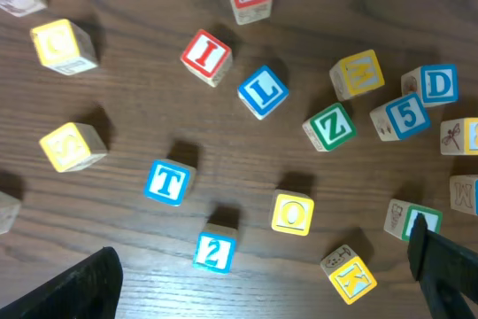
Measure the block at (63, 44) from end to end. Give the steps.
True size ≈ 4.2 cm
Endpoints: (55, 21), (73, 73)
Size in the image = √((73 - 55)² + (73 - 21)²) = 55 px
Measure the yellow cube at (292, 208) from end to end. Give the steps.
True size ≈ 3.2 cm
Endpoints: (288, 232), (295, 192)
Size in the image = √((295 - 288)² + (232 - 192)²) = 41 px
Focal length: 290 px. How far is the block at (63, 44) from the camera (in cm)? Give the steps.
Distance = focal length × true size / size in the image = 290 × 4.2 / 55 = 22.1 cm
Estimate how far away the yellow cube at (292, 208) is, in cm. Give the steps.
Distance = focal length × true size / size in the image = 290 × 3.2 / 41 = 22.6 cm
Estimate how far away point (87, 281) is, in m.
0.075
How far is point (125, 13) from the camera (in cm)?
25.0
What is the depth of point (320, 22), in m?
0.257
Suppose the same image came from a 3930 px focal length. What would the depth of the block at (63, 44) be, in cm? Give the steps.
Distance = focal length × true size / size in the image = 3930 × 4.2 / 55 = 300.1 cm
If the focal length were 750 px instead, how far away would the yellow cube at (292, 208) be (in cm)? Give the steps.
Distance = focal length × true size / size in the image = 750 × 3.2 / 41 = 58.5 cm
